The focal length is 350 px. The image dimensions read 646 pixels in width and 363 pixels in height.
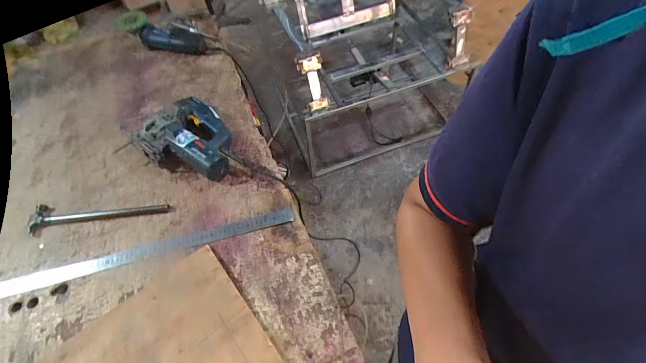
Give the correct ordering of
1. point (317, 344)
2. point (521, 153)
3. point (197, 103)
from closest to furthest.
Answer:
point (521, 153)
point (317, 344)
point (197, 103)

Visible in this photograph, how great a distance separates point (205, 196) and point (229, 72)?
1.388ft

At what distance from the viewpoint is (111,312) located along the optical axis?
0.630 metres

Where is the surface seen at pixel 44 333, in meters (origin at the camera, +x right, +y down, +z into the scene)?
(-0.505, 0.275, 0.628)

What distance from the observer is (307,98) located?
1.933 meters

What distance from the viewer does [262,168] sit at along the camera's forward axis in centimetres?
79.9

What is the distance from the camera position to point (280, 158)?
5.043ft

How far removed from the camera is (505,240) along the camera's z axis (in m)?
0.261

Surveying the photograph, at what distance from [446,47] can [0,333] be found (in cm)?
191.1

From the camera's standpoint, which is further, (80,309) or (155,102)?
(155,102)

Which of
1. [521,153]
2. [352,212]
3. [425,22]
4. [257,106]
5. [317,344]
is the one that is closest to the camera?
[521,153]

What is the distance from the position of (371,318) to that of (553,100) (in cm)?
122.2

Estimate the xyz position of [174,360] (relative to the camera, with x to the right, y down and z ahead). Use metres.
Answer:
(-0.248, 0.300, 0.581)

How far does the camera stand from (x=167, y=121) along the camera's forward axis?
0.816 metres

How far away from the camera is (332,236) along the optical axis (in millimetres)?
1459

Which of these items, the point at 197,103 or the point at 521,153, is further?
the point at 197,103

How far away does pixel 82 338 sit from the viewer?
609 mm

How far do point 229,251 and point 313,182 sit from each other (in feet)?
3.161

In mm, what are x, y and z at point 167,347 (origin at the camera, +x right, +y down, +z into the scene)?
(-266, 283, 592)

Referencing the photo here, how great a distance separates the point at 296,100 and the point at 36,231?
138.4cm

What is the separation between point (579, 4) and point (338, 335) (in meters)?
0.564

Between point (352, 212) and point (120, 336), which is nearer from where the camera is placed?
point (120, 336)

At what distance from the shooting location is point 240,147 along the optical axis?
2.753 feet
